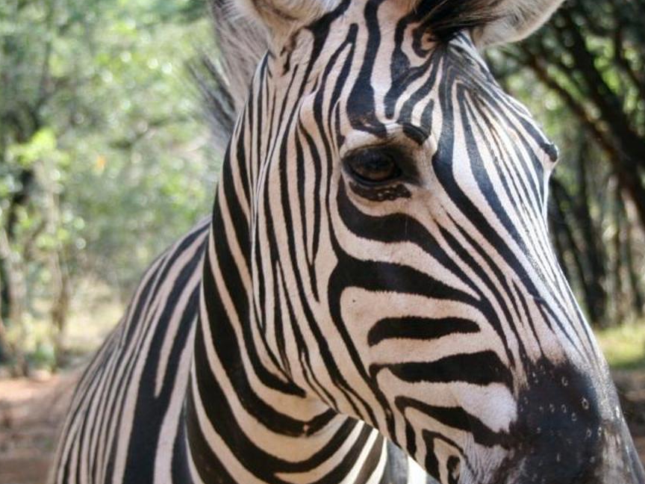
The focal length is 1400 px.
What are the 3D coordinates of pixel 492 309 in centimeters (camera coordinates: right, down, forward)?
(21, 9, 175)

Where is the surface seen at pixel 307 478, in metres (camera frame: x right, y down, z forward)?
(-0.02, 0.37, 2.20)

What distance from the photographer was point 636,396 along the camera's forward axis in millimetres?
13418

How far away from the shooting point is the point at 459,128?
189cm

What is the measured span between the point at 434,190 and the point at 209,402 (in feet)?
2.15

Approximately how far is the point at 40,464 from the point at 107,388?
885 cm

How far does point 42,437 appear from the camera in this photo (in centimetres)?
1317

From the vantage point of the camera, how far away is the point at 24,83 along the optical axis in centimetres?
1879

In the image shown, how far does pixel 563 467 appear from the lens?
1639 millimetres

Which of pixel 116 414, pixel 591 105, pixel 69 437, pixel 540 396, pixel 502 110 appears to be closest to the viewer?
pixel 540 396

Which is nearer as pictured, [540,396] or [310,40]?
[540,396]

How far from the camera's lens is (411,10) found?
206 cm

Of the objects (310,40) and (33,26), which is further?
(33,26)

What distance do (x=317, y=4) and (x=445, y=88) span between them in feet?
0.89

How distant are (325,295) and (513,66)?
42.7ft

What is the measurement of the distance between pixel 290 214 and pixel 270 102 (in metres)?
0.23

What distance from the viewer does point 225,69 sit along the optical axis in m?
2.73

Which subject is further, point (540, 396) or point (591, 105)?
point (591, 105)

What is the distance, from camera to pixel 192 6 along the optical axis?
44.2ft

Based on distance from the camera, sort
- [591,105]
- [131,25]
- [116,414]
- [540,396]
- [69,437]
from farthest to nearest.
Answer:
[131,25], [591,105], [69,437], [116,414], [540,396]

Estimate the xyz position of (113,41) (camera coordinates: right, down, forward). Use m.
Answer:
(-2.95, -2.83, 19.94)

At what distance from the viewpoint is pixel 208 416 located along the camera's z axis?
2291 mm

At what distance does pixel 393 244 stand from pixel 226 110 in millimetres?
1407
